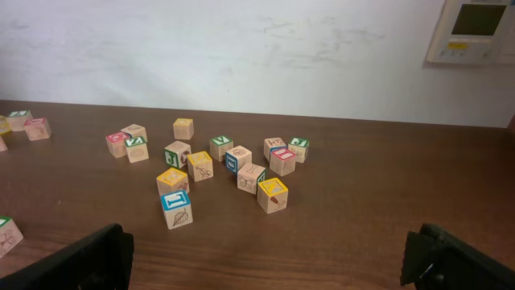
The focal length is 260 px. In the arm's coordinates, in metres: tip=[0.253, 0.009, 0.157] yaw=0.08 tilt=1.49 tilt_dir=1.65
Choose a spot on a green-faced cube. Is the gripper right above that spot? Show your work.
Green-faced cube: at (220, 143)
Spot straight below the gripper: below the image
Error right in the image ≈ -0.055 m
Error up in the image ≈ 0.312 m
Image right, in the arm's axes = (cos(yaw), sin(yaw)) = (cos(0.08), sin(0.08)) = (0.997, 0.080)
Image up, in the arm's axes = (-sin(yaw), cos(yaw)) = (-0.080, 0.997)
Move = error right * image right + error up * image up = -0.055 * (0.997, 0.080) + 0.312 * (-0.080, 0.997) = (-0.080, 0.307) m
New position = tip + move = (0.253, 0.009) + (-0.080, 0.307) = (0.173, 0.316) m
Length of the move = sqrt((-0.080)^2 + 0.307^2) = 0.317 m
Lined up (within 0.02 m)? 0.317 >= 0.02, so no
